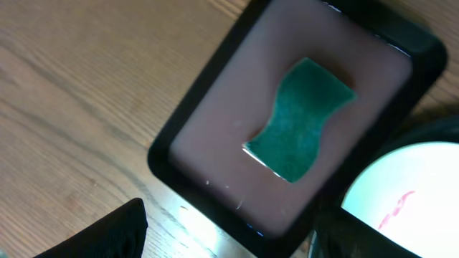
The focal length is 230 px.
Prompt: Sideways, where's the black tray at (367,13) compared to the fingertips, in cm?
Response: right by 13.9 cm

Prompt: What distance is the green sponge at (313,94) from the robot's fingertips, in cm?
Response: 17.9 cm

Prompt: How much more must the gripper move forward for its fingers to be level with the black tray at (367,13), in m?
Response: 0.193 m

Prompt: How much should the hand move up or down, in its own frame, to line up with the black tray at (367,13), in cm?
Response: up by 7.5 cm

